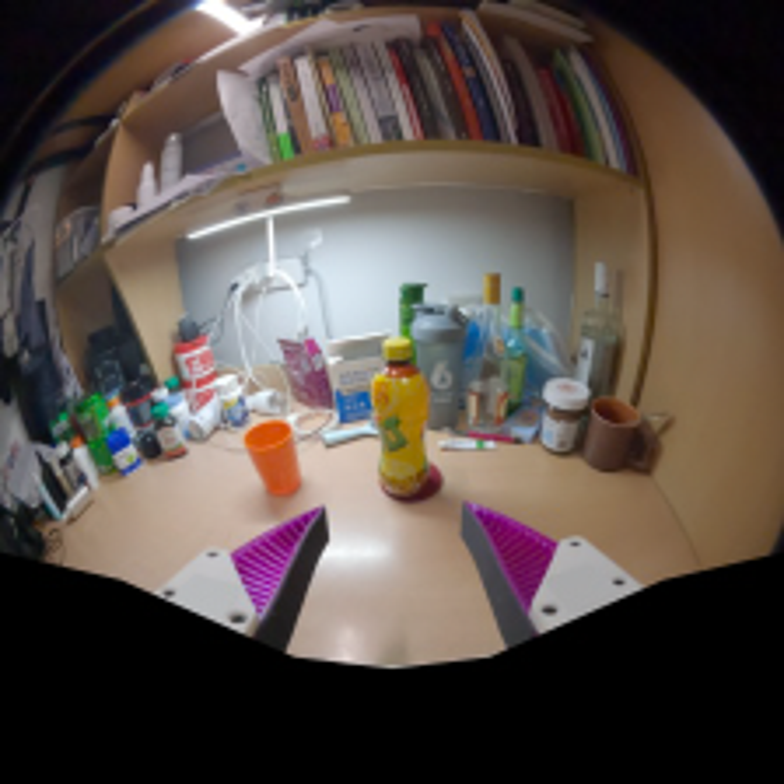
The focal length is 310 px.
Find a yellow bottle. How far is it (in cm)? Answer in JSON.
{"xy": [400, 397], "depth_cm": 33.3}
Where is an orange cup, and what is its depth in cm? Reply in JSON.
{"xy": [274, 470], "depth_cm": 39.3}
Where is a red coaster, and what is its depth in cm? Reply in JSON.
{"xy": [435, 484], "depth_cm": 42.5}
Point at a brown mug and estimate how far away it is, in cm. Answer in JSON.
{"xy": [617, 435], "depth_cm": 37.0}
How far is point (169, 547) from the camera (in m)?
0.30
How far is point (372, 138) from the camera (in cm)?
31.3
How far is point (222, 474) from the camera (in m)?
0.46
